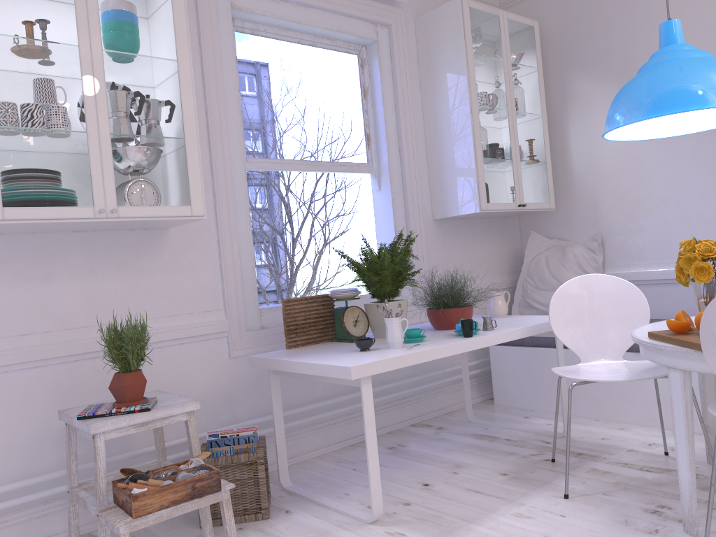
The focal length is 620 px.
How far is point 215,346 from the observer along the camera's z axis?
9.88 ft

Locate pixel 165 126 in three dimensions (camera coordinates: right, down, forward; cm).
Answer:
(-77, -57, 249)

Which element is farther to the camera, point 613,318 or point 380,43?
point 380,43

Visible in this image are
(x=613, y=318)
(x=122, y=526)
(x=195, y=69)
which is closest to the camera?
(x=122, y=526)

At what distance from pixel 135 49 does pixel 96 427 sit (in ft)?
4.72

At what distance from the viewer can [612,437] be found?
3128 millimetres

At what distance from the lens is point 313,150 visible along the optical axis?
364 cm

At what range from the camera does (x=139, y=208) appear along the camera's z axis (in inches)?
94.7

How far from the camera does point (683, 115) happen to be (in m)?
2.65

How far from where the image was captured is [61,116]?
2241 mm

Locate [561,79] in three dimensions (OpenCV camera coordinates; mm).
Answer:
(1412, -1315, 4311)

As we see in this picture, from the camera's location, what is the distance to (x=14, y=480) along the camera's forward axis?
7.97 feet

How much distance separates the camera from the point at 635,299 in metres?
2.79

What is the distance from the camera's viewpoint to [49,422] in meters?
2.52

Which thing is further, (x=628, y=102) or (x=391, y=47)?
(x=391, y=47)

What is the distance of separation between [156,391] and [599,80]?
336cm

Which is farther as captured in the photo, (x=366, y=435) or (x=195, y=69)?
(x=195, y=69)

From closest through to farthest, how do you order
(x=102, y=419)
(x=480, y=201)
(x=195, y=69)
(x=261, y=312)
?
1. (x=102, y=419)
2. (x=195, y=69)
3. (x=261, y=312)
4. (x=480, y=201)

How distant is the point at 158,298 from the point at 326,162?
1.35m

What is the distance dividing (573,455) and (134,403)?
77.8 inches

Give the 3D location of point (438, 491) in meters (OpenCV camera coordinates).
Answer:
(0.34, 0.94, 2.62)

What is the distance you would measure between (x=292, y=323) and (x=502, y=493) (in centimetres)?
118

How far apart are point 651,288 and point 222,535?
299cm
